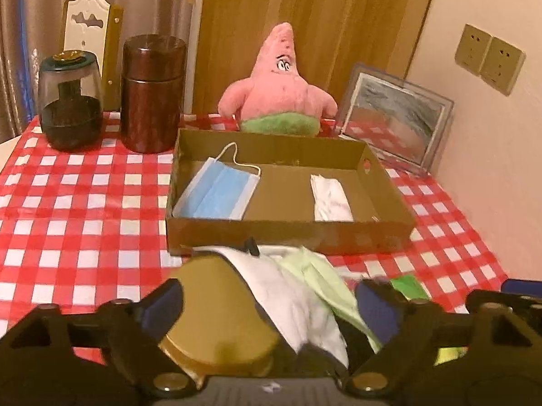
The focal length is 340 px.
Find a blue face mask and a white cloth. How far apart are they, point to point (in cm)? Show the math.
Blue face mask: at (220, 192), depth ≈ 51.5 cm
White cloth: at (331, 202), depth ≈ 51.5 cm
Gap across the image ≈ 17.0 cm
Depth gap = 51.5 - 51.5 = 0.0 cm
Straight-line distance = sqrt(gap across the image^2 + depth gap^2) = sqrt(17.0^2 + 0.0^2) = 17.0 cm
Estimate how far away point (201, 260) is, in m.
0.25
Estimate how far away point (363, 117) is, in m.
0.67
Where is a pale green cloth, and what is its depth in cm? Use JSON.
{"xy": [308, 266], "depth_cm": 30.4}
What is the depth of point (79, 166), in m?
0.51
